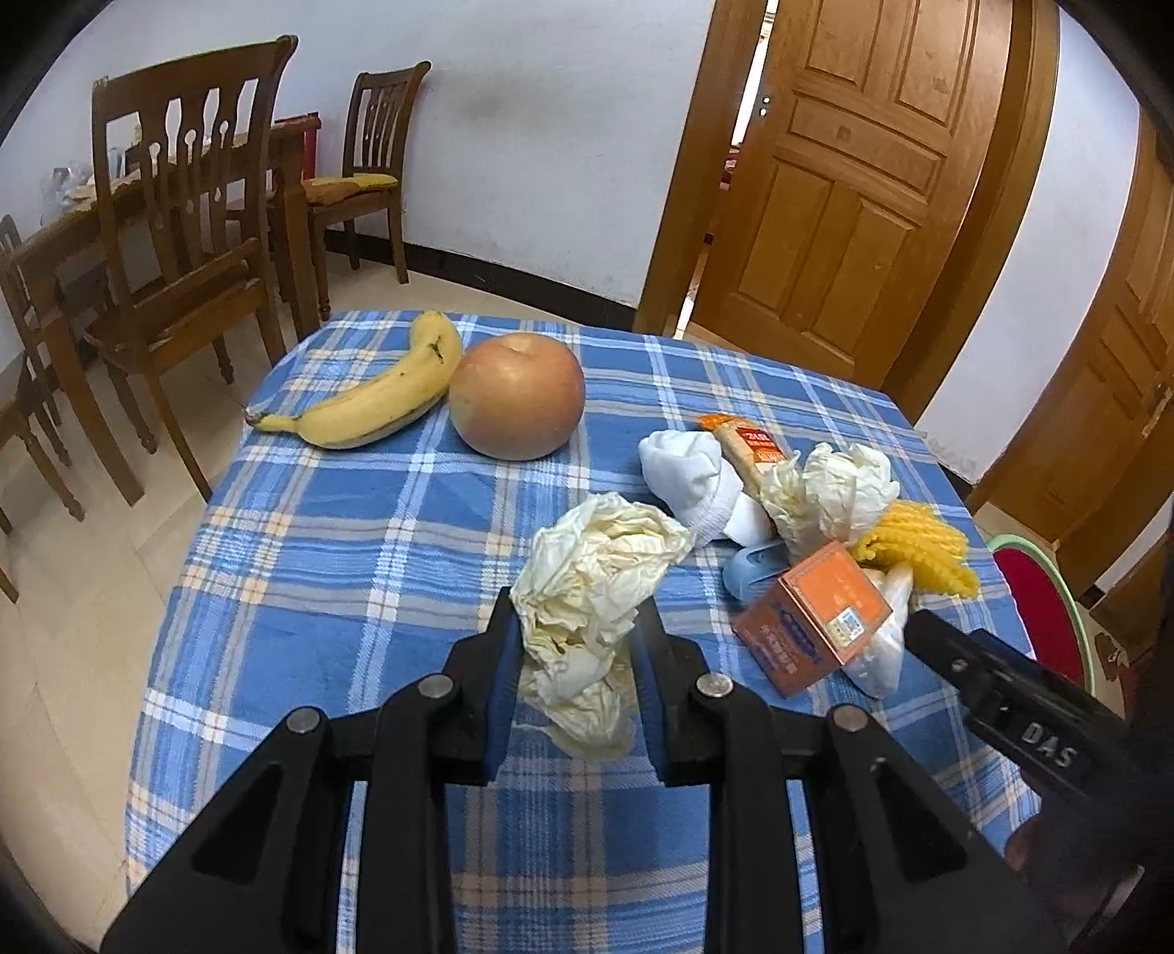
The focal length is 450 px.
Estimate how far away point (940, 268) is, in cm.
95.7
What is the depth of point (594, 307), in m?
1.463
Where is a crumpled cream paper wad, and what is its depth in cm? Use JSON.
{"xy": [587, 579], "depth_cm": 10.8}
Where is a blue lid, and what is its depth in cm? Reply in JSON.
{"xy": [751, 572], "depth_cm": 20.1}
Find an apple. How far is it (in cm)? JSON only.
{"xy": [516, 398], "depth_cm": 20.4}
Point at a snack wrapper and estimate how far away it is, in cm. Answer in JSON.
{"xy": [748, 448], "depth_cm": 25.6}
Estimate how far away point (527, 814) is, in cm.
12.8
